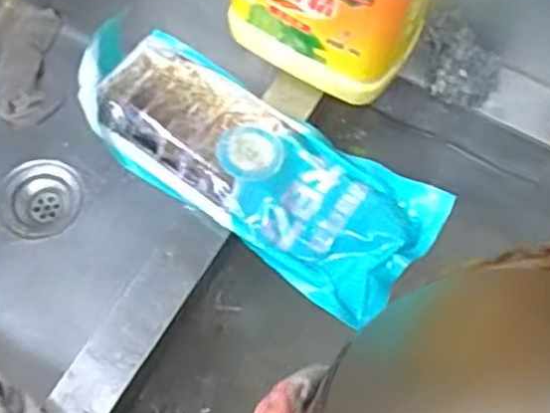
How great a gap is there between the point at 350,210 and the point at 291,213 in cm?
5.5

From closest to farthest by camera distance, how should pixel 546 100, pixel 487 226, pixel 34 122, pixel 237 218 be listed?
pixel 237 218 → pixel 546 100 → pixel 487 226 → pixel 34 122

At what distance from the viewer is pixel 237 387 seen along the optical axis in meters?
0.70

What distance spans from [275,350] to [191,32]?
56.1 cm

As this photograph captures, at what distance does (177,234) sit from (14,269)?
0.36 meters

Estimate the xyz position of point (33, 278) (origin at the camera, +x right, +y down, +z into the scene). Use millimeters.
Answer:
(-319, 94, 927)

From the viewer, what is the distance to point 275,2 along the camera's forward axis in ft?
2.25

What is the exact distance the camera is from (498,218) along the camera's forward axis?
2.751 feet

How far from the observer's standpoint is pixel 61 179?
989 mm

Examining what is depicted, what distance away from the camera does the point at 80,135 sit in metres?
1.00

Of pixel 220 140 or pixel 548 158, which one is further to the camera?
pixel 548 158

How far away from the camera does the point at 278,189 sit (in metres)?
0.67

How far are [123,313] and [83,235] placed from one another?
0.34 m

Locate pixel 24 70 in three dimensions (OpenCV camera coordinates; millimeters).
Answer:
(-367, -199, 1033)

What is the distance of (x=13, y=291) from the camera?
0.92 metres

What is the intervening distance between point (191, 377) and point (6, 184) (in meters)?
0.45

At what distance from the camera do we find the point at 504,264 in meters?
0.50

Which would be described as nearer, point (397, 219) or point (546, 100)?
point (397, 219)

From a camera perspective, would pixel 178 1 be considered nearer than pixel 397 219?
No

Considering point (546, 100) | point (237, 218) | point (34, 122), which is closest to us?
point (237, 218)

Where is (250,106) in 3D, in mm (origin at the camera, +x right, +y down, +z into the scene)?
(-25, -99, 709)

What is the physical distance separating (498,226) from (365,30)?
1.055ft

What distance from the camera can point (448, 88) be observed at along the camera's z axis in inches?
29.34
